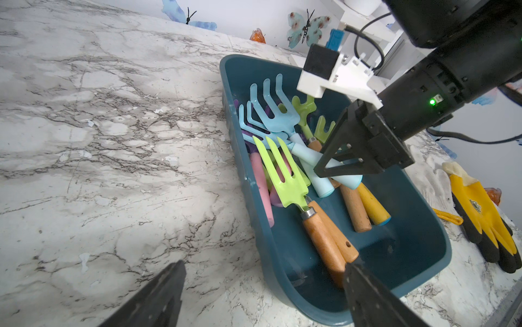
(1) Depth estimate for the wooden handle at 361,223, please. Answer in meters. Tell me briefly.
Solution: That's 0.253 metres.
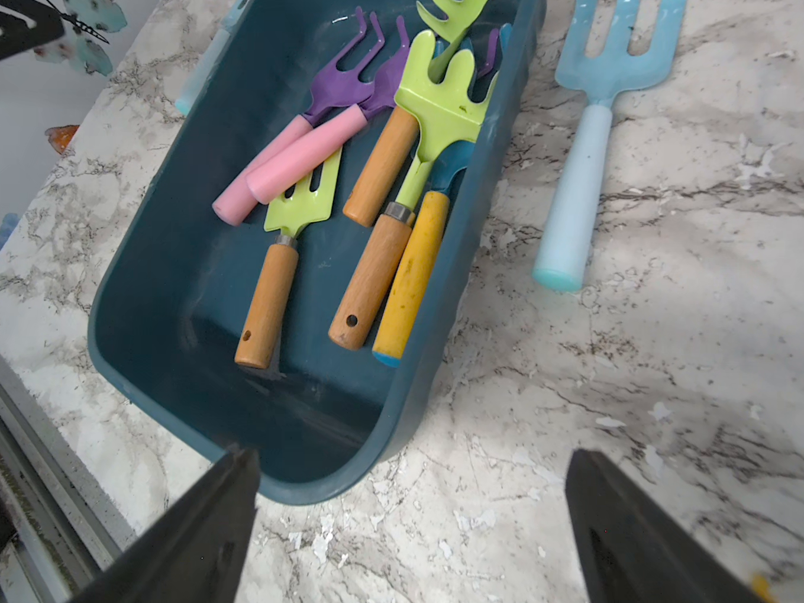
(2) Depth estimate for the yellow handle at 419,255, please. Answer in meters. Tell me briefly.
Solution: That's 0.230 metres.
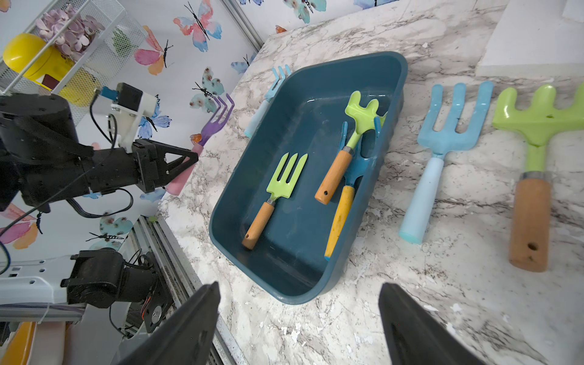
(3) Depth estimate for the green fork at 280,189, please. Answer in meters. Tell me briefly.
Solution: That's 0.383 metres.
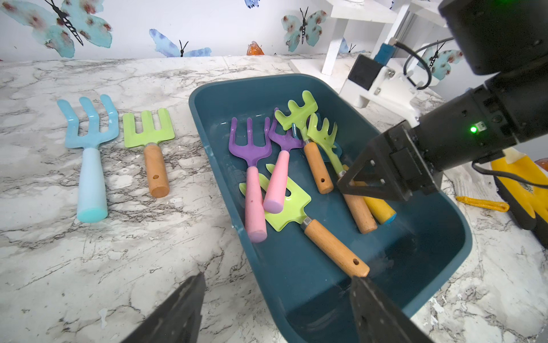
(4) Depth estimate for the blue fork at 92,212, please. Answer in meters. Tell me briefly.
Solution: That's 0.209 metres.
